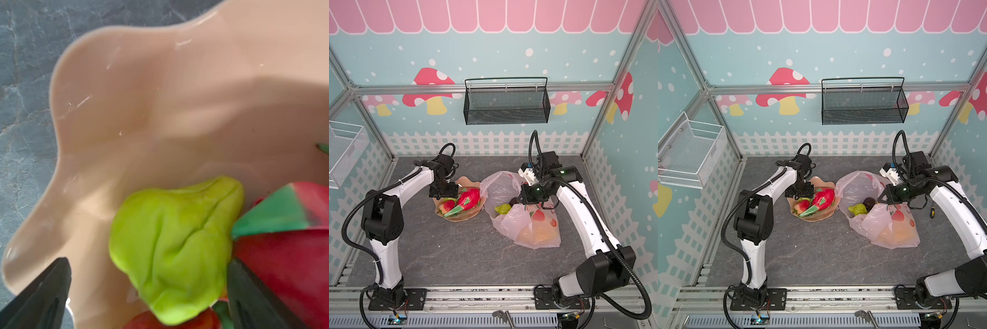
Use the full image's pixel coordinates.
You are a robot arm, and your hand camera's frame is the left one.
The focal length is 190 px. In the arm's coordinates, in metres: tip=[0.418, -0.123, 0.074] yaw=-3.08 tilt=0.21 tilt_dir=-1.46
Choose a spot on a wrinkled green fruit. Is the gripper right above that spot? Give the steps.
Wrinkled green fruit: at (173, 248)
Where the gripper would land: (144, 271)
Gap right in the picture ≈ 0.014 m
Gap up in the picture ≈ 0.014 m
Picture right, in the arm's axes = (cos(yaw), sin(yaw)) = (cos(-3.08), sin(-3.08)) = (-0.998, -0.062)
Picture up, in the arm's axes = (-sin(yaw), cos(yaw)) = (0.062, -0.998)
Move = gap right · picture right + gap up · picture up = 0.014 · (-0.998, -0.062) + 0.014 · (0.062, -0.998) = (-0.013, -0.015) m
Goal = tip + move = (0.418, -0.123) + (-0.013, -0.015) = (0.405, -0.138) m
Length of the move = √((-0.013)² + (-0.015)²) = 0.01985 m
Lined up (within 0.02 m)? 0.01985 < 0.02, so yes
